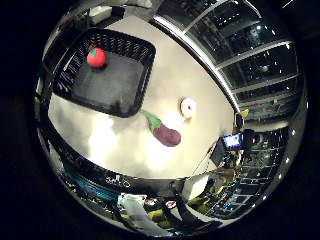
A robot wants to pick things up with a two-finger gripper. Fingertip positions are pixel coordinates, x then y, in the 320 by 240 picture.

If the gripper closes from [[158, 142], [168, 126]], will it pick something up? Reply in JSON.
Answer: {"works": true}

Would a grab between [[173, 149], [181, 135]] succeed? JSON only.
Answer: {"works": false, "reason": "slips"}

